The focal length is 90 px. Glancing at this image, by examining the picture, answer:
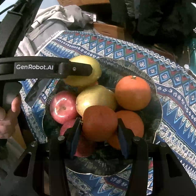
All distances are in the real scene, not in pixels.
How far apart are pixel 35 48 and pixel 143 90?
526 millimetres

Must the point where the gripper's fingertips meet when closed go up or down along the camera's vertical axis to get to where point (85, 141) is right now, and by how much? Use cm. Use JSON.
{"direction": "down", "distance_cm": 3.0}

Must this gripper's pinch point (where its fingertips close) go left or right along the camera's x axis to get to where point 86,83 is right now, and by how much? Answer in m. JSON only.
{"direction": "left", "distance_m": 0.020}

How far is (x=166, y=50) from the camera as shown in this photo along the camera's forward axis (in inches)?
18.19

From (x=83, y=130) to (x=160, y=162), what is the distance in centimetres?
8.5

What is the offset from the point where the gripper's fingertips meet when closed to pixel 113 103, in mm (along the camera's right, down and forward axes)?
(26, -27, 28)

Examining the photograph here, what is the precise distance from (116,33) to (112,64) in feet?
1.858

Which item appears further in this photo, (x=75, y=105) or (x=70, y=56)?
(x=70, y=56)

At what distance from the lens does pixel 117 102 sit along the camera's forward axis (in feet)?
0.504

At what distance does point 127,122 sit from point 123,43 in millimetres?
240

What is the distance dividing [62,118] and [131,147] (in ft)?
0.454

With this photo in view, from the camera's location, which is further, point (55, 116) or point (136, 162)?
point (55, 116)

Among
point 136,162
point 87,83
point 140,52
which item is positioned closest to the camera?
point 136,162

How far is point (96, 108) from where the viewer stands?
0.108 m

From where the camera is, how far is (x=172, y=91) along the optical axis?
14.7cm

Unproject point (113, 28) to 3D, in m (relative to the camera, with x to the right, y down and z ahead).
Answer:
(0.116, -0.534, 0.564)

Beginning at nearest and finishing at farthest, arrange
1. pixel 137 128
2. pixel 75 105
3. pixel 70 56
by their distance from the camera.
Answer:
pixel 137 128 → pixel 75 105 → pixel 70 56

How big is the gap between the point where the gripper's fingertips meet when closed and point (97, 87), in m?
0.062

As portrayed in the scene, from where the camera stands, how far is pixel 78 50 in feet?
0.962

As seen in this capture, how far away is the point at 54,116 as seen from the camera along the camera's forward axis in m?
0.168

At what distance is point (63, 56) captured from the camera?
1.015ft

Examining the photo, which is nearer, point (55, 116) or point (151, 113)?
point (151, 113)

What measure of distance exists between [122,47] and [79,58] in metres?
0.170

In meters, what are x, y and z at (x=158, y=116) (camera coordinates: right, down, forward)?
(0.091, 0.029, 0.116)

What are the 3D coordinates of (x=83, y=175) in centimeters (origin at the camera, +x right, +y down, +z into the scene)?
(-3.0, 16.6, 14.6)

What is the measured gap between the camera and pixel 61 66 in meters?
0.072

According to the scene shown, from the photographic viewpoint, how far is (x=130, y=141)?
0.073 metres
